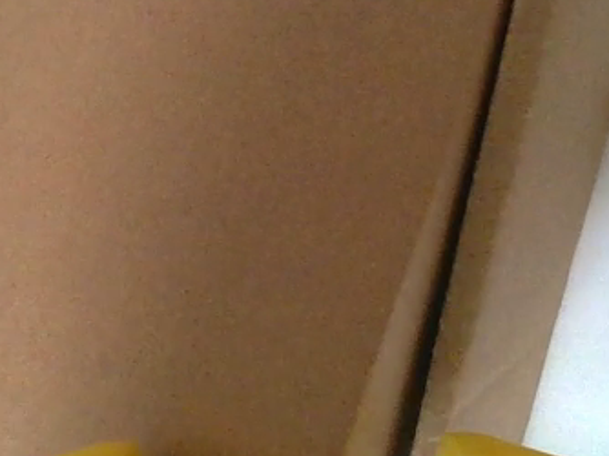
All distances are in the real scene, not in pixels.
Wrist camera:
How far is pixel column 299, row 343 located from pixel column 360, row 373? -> Looks like 9 millimeters.
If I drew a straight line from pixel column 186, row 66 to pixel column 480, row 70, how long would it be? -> They're about 45 millimeters apart.
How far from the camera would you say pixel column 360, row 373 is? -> Estimated at 88 millimeters.
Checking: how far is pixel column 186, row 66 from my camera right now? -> It's about 109 millimeters away.
